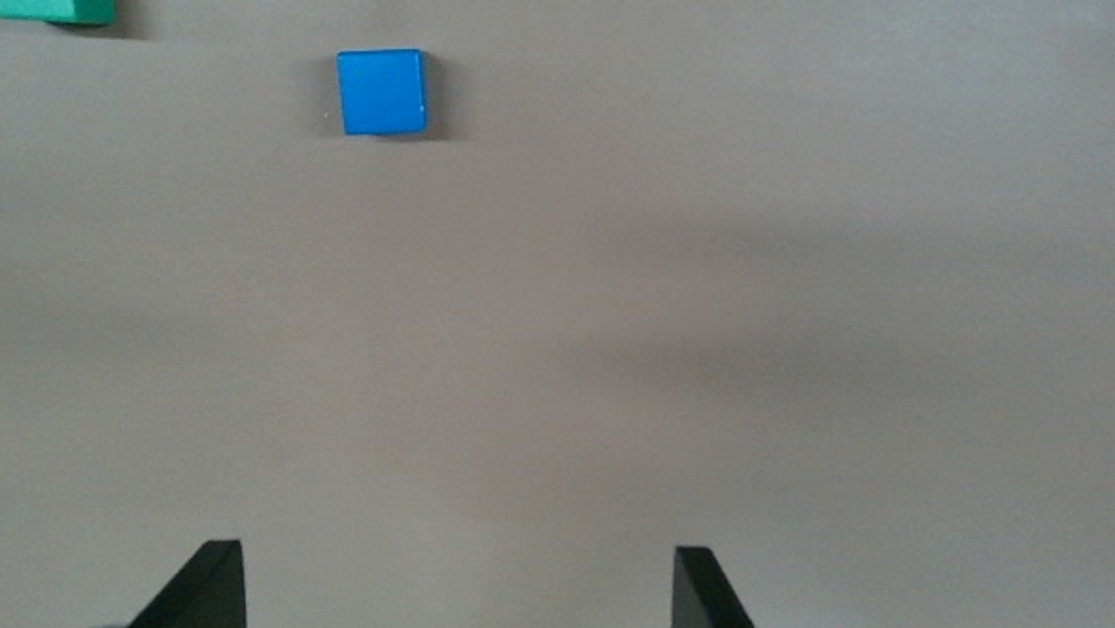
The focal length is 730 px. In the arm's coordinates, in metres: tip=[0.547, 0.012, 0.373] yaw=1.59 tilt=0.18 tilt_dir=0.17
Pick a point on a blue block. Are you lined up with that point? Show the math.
Blue block: pixel (382, 84)
Where the gripper would land: (479, 227)
Gap right in the image ~ -0.056 m
Gap up in the image ~ 0.100 m
Image right, in the arm's axes = (cos(yaw), sin(yaw)) = (cos(1.59), sin(1.59)) = (-0.019, 1.000)
Image up, in the arm's axes = (-sin(yaw), cos(yaw)) = (-1.000, -0.019)
Move = gap right * image right + gap up * image up = -0.056 * (-0.019, 1.000) + 0.100 * (-1.000, -0.019) = (-0.099, -0.058) m
Target = tip + move = (0.547, 0.012) + (-0.099, -0.058) = (0.448, -0.046) m
Distance to move = sqrt((-0.099)**2 + (-0.058)**2) = 0.115 m
Lined up (within 0.02 m)? 0.115 >= 0.02, so no
